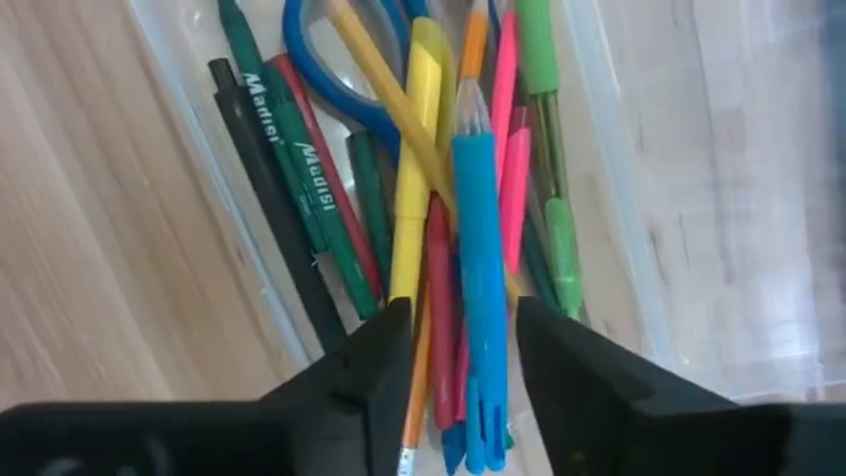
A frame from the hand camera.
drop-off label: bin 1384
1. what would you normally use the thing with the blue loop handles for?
cutting things like paper
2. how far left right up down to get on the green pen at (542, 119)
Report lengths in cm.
Right by 3.4 cm, up by 4.2 cm
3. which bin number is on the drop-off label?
the drop-off label says bin 1384.
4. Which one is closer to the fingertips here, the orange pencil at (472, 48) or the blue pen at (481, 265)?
The blue pen
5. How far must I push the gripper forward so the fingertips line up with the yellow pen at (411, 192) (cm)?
4.6 cm
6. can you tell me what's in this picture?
a black gripper is reaching over a clear container full of colourful pens, pencils and a pair of blue-handled scissors, on a wood-look surface.
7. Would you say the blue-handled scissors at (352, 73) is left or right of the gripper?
Left
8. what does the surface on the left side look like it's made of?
wood, or something wood-look
